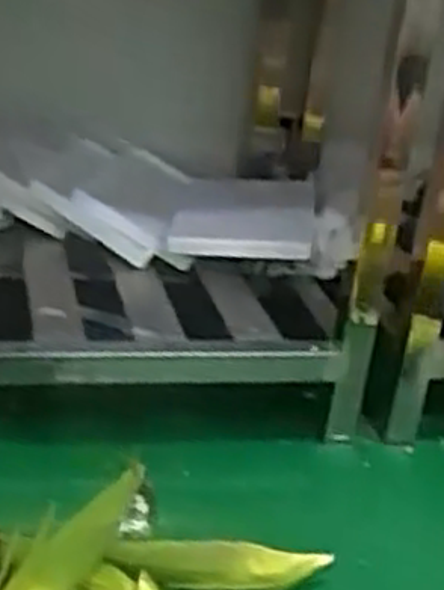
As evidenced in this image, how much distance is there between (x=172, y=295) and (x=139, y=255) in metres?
0.097

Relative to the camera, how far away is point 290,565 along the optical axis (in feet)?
4.379

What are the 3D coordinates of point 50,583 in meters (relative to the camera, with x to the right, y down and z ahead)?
(-0.200, 0.337, 1.192)

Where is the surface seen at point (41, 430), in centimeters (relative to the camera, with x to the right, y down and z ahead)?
(-28.4, 21.2, 162.6)

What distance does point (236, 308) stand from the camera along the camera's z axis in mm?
1976

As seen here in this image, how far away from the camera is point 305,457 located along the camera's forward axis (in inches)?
68.61

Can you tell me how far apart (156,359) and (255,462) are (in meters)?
0.240

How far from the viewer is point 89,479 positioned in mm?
1585

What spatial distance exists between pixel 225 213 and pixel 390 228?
44.3 centimetres

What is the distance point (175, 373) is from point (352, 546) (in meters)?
0.394

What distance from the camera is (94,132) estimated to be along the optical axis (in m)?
2.150

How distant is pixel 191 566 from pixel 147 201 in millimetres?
938

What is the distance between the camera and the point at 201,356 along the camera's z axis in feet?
5.466

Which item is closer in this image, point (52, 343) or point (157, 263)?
point (52, 343)

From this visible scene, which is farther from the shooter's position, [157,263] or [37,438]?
[157,263]

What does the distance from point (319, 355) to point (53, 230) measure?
63.7cm

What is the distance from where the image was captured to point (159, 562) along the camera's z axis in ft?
4.344

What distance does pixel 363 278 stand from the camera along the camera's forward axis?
2206 mm

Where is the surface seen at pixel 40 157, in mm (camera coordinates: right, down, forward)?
(-340, -254, 1986)

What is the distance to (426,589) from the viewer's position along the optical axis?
1.406 metres
